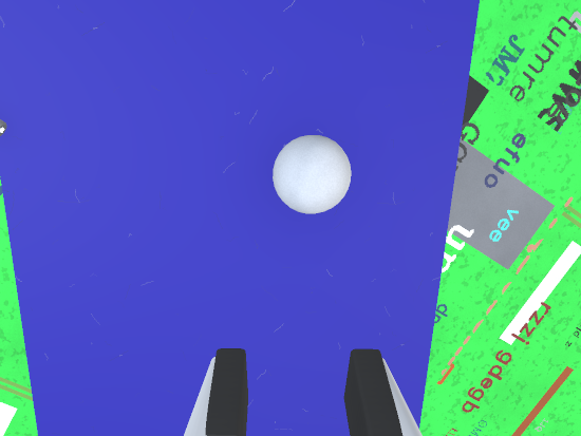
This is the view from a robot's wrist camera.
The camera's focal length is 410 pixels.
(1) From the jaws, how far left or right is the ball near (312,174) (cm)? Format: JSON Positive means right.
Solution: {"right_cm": 1.3}
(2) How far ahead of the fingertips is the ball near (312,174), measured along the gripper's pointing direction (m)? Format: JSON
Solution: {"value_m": 0.119}
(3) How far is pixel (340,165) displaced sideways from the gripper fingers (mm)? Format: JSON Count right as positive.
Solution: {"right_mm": 27}
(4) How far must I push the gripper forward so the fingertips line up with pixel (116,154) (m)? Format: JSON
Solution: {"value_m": 0.147}
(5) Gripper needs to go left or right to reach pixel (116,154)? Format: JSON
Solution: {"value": "left"}
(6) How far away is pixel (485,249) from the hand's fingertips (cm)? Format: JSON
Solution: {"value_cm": 21.3}
